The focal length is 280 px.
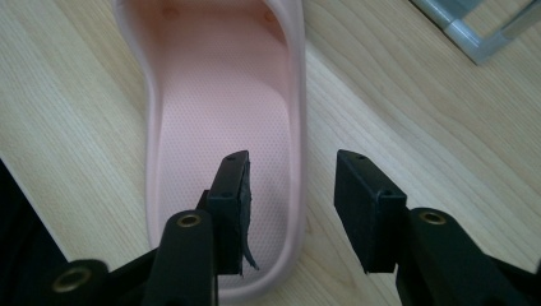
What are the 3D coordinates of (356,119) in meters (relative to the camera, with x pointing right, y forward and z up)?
(0.058, 0.185, 0.022)

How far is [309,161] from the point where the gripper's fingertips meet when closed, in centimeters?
6.7

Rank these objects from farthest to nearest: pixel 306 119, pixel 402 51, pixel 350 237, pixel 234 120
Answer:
pixel 402 51 > pixel 306 119 > pixel 234 120 > pixel 350 237

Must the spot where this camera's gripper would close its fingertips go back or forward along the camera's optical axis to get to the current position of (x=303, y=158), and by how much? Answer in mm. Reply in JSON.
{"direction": "forward", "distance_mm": 40}

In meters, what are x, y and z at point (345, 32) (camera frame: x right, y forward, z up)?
(0.054, 0.200, 0.087)

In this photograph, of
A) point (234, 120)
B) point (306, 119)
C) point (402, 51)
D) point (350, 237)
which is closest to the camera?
point (350, 237)

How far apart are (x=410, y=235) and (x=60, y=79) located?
0.221m

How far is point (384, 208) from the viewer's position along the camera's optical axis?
0.072 metres

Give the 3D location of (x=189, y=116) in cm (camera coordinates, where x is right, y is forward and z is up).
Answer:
(-4.5, 15.3, 2.0)

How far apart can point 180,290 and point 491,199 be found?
20.3cm

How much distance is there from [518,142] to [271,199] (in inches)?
6.91

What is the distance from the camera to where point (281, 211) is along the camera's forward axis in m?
0.144

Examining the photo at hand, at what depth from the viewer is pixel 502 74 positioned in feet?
0.647

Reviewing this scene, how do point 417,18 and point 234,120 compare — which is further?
point 417,18

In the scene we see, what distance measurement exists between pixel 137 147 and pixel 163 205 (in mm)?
54

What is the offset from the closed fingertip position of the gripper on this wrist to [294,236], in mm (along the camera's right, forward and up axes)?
(4, 31, -37)

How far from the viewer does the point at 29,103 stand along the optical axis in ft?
0.588

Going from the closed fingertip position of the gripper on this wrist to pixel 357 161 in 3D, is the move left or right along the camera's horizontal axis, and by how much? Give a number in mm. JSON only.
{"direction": "right", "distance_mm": 20}

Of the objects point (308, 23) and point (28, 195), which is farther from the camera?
point (308, 23)

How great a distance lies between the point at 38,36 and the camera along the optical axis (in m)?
0.191

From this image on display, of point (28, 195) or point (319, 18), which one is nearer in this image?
point (28, 195)

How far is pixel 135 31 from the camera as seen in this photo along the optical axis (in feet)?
0.422

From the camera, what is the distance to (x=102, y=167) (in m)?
0.172

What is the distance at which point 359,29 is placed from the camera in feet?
0.661

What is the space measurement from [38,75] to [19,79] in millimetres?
12

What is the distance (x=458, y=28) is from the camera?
194 mm

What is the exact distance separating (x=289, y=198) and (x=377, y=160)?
2.79 inches
